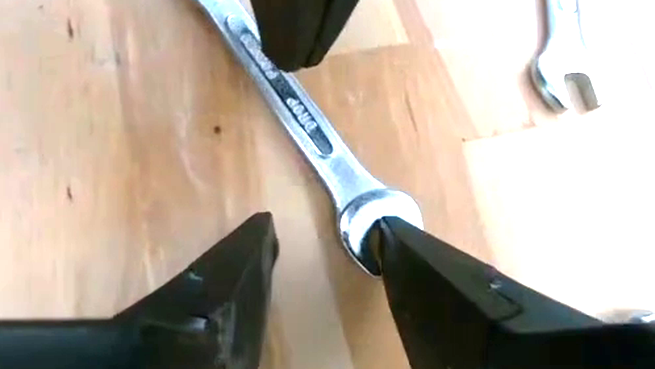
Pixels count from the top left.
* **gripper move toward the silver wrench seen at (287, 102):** left 1.1 cm, up 3.2 cm, forward 1.6 cm
